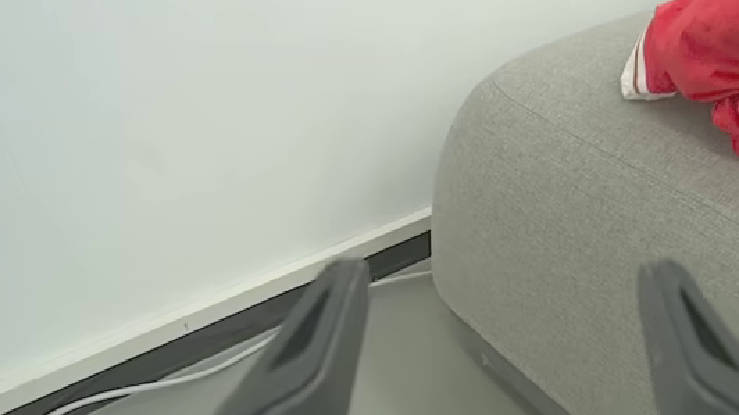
### How far back from the lens is the white wall near 7,43?
approx. 0.467 meters

### in the picture how much farther away the point at 302,200 is than the point at 671,131
approx. 0.258 meters

### What is the true 3D distance from the white wall near 7,43 to the point at 39,357?
approx. 0.257 meters

